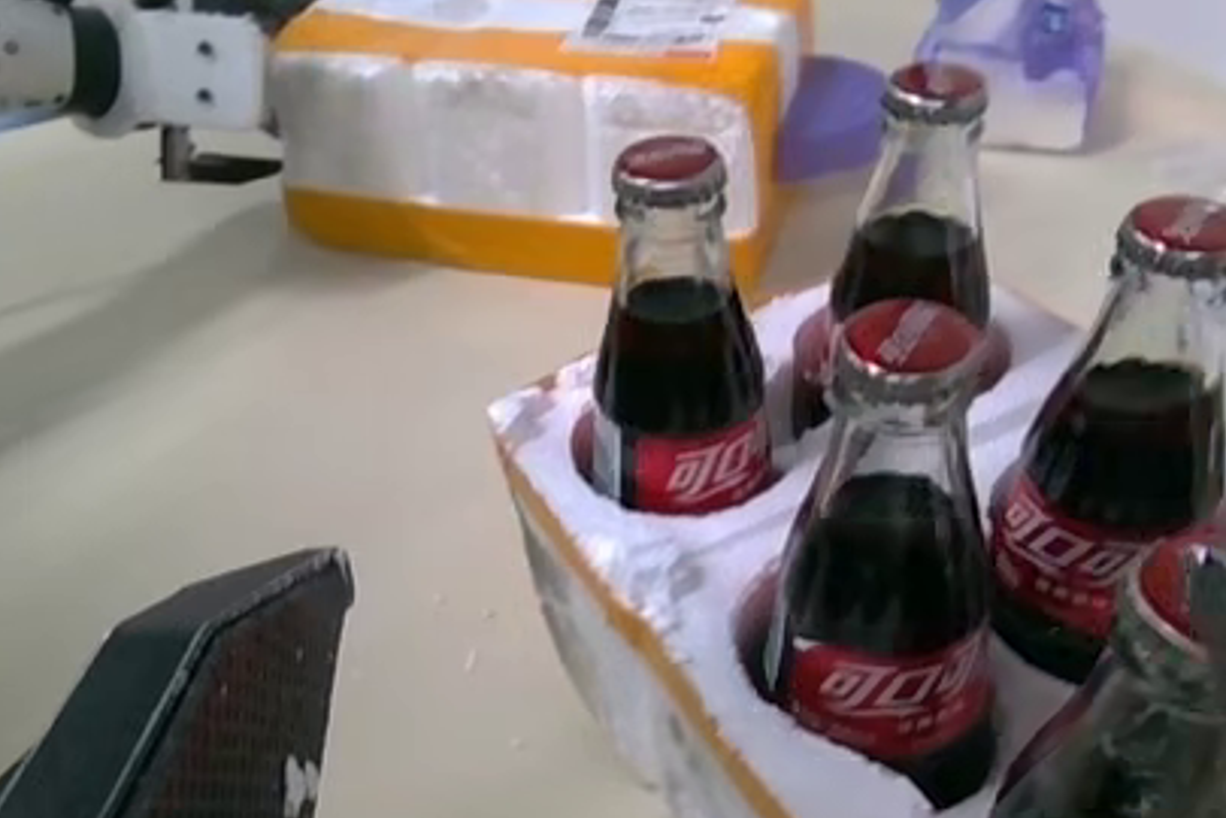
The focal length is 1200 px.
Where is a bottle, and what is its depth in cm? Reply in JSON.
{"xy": [1124, 465], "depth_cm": 25.3}
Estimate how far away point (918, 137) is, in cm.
31.5
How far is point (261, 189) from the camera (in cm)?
67.3
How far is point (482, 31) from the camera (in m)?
0.564
